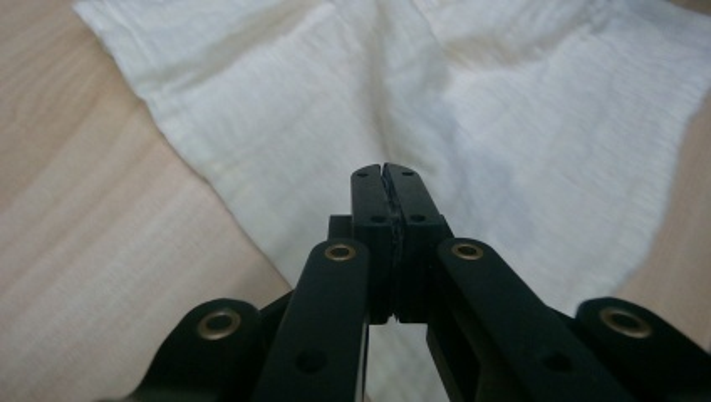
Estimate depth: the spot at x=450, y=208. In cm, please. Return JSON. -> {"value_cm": 15.2}
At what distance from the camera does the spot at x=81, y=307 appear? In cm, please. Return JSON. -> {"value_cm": 12.2}
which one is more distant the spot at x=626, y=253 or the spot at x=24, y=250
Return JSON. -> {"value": "spot at x=626, y=253"}
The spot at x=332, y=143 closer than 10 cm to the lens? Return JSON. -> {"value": false}
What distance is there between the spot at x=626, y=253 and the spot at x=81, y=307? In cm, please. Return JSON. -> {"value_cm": 21.1}
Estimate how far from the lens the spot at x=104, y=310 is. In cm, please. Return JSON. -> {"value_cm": 12.2}
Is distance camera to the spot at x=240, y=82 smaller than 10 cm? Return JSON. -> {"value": false}
